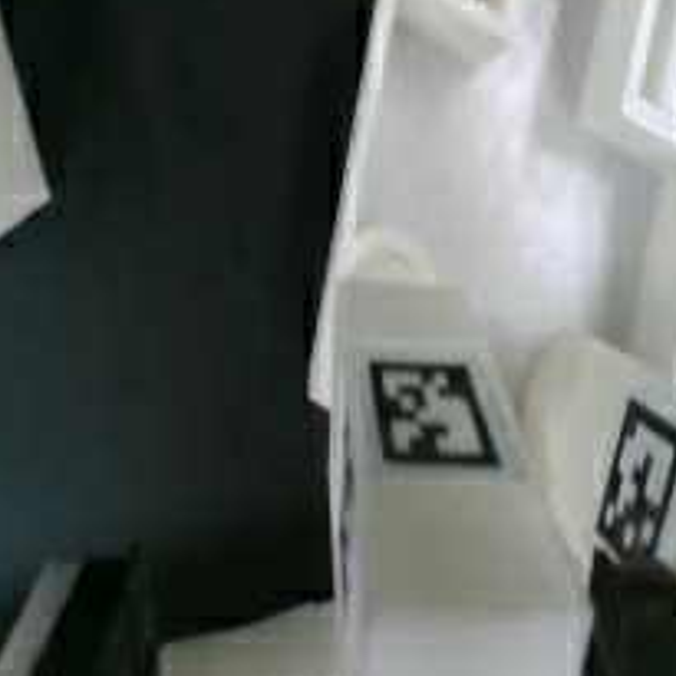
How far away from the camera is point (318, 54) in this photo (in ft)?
0.536

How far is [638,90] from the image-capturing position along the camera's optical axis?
0.142m

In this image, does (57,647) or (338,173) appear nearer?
(57,647)

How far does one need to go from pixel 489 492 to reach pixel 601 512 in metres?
0.059

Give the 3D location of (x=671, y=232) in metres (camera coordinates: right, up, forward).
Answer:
(0.108, 0.019, 0.171)

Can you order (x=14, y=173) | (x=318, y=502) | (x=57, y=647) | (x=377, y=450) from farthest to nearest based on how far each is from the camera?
(x=318, y=502) → (x=14, y=173) → (x=377, y=450) → (x=57, y=647)

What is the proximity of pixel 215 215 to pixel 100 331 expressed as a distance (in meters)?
0.043

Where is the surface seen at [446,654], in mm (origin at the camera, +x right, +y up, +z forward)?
(15, -24, 71)

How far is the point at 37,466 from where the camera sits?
172 millimetres

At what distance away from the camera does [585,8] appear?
0.536 feet

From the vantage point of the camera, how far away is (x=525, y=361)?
172 millimetres

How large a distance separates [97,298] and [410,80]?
10.8 centimetres

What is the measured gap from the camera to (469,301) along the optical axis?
6.69 inches

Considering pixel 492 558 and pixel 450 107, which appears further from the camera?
pixel 450 107

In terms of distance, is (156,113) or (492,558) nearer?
(492,558)

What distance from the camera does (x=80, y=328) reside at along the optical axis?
16.8 cm

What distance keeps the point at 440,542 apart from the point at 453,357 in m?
0.033

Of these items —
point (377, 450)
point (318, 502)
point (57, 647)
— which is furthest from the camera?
point (318, 502)

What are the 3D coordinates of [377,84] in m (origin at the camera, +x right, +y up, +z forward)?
(0.011, 0.039, 0.141)

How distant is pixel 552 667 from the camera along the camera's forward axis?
2.86 inches

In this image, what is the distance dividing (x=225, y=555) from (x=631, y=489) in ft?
0.397

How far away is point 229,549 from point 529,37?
135mm

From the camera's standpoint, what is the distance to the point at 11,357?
0.168 meters
